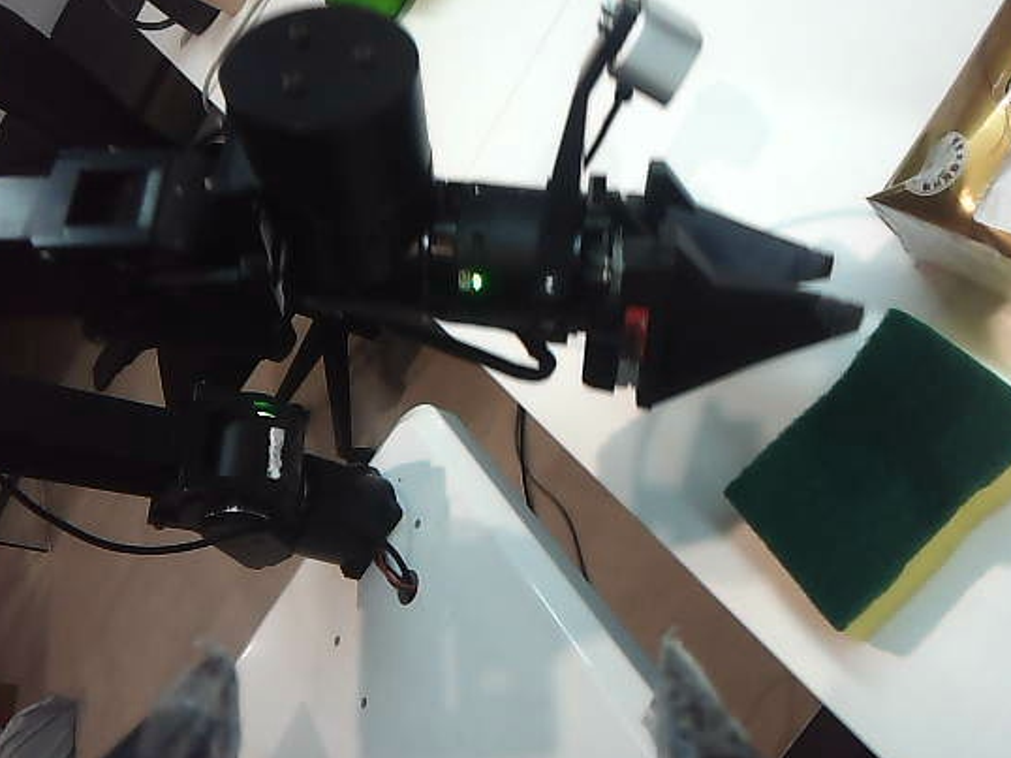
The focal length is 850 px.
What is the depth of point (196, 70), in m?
1.286
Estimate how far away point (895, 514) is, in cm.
30.3
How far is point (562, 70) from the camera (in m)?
0.592
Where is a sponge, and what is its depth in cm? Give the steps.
Location: (919, 442)
Edges: (787, 569), (985, 371)
Span in the image = sqrt((985 - 787)**2 + (569 - 371)**2) = 280 px
Actual span ~ 10.0 cm
Distance from the camera = focal length * actual span / span in the image = 850 * 10.0 / 280 = 30.4 cm
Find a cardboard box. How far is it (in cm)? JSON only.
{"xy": [936, 192], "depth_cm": 29.4}
